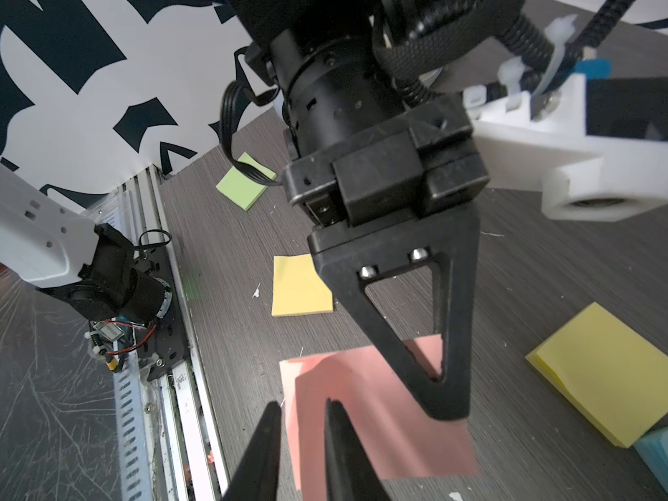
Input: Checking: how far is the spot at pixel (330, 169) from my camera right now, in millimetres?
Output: 96 millimetres
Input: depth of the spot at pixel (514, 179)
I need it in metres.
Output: 0.137 metres
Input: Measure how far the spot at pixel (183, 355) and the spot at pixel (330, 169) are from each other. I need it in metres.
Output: 0.351 metres
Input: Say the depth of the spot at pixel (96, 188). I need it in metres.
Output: 0.539 metres
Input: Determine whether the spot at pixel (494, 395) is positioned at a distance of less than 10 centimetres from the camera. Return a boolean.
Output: false
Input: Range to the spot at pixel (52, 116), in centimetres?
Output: 43.0 centimetres
